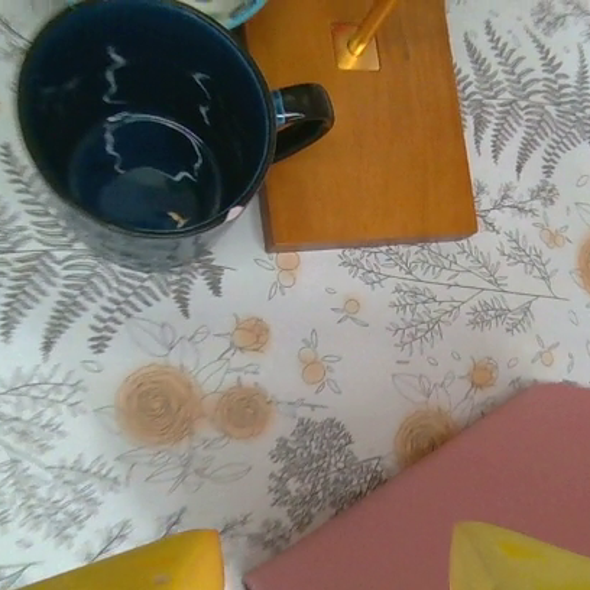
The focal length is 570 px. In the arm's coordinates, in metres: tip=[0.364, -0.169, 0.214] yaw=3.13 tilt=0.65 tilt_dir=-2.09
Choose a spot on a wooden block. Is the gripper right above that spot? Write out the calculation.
Wooden block: at (385, 180)
Going straight down, the gripper lands at: (197, 459)
Error right in the picture ~ 0.094 m
Error up in the picture ~ 0.146 m
Picture right, in the arm's axes = (cos(yaw), sin(yaw)) = (cos(3.13), sin(3.13)) = (-1.000, 0.012)
Picture up, in the arm's axes = (-sin(yaw), cos(yaw)) = (-0.012, -1.000)
Move = error right * picture right + error up * picture up = 0.094 * (-1.000, 0.012) + 0.146 * (-0.012, -1.000) = (-0.096, -0.145) m
New position = tip + move = (0.364, -0.169) + (-0.096, -0.145) = (0.268, -0.314) m
Distance to move = sqrt((-0.096)**2 + (-0.145)**2) = 0.174 m
Lined up (within 0.02 m)? 0.174 >= 0.02, so no
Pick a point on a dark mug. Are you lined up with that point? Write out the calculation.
Dark mug: at (154, 123)
Going straight down, the gripper lands at: (197, 459)
Error right in the picture ~ -0.025 m
Error up in the picture ~ 0.161 m
Picture right, in the arm's axes = (cos(yaw), sin(yaw)) = (cos(3.13), sin(3.13)) = (-1.000, 0.012)
Picture up, in the arm's axes = (-sin(yaw), cos(yaw)) = (-0.012, -1.000)
Move = error right * picture right + error up * picture up = -0.025 * (-1.000, 0.012) + 0.161 * (-0.012, -1.000) = (0.023, -0.161) m
New position = tip + move = (0.364, -0.169) + (0.023, -0.161) = (0.387, -0.330) m
Distance to move = sqrt(0.023**2 + (-0.161)**2) = 0.163 m
Lined up (within 0.02 m)? 0.163 >= 0.02, so no
